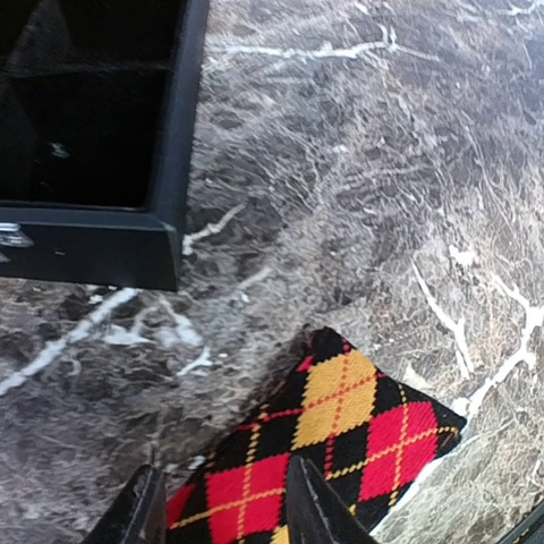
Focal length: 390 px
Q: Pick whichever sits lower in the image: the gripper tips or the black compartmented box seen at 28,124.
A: the gripper tips
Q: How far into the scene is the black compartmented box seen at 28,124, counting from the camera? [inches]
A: 6.8
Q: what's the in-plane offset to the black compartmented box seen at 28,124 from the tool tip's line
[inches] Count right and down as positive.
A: (-3.9, -3.3)
